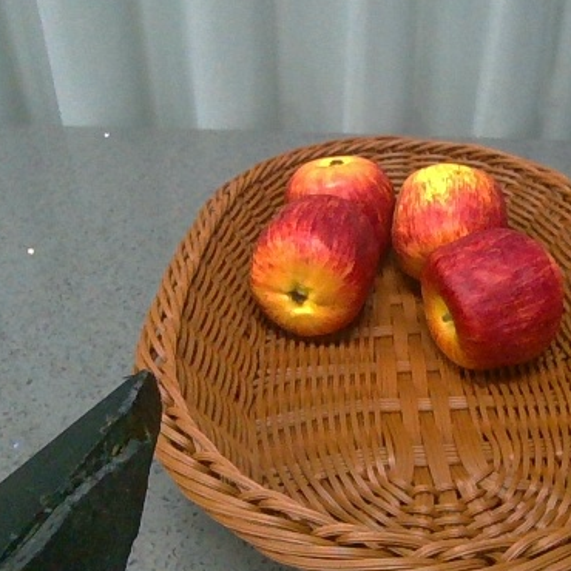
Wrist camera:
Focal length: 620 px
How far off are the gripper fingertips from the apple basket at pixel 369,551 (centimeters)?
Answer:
~9.0cm
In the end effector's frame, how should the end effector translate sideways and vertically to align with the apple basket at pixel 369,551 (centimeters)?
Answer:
0.4cm left / 8.6cm down
